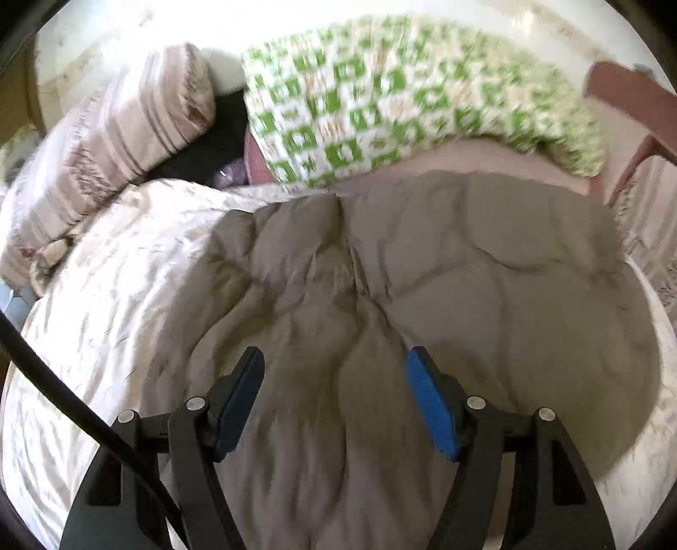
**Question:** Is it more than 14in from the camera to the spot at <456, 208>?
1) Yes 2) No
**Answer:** 2

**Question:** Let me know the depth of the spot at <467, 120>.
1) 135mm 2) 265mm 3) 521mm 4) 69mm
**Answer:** 2

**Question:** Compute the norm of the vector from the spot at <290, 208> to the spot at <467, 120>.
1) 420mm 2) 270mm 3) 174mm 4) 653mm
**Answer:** 2

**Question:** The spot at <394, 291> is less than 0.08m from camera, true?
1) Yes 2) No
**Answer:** 2

